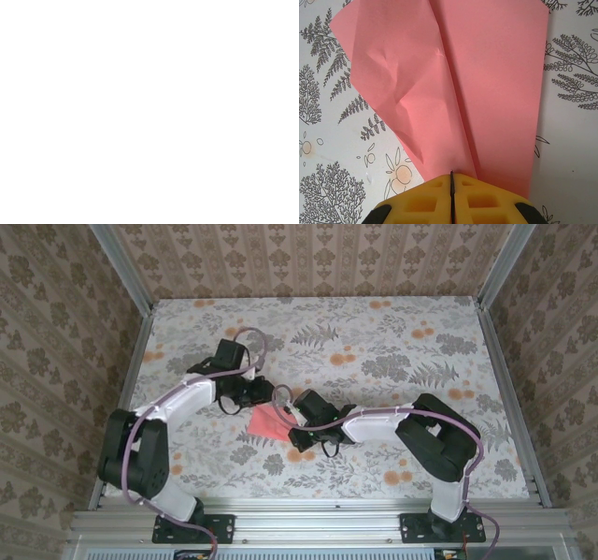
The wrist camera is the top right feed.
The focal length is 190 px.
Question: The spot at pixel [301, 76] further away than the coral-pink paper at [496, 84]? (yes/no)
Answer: Yes.

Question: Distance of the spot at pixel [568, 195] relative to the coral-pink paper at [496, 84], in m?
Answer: 0.059 m.

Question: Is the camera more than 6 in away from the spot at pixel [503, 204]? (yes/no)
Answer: No.

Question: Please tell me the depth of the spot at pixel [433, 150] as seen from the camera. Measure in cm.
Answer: 10.0 cm.

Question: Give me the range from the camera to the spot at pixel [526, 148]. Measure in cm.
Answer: 8.5 cm.

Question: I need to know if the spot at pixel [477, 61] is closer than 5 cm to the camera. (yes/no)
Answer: No.

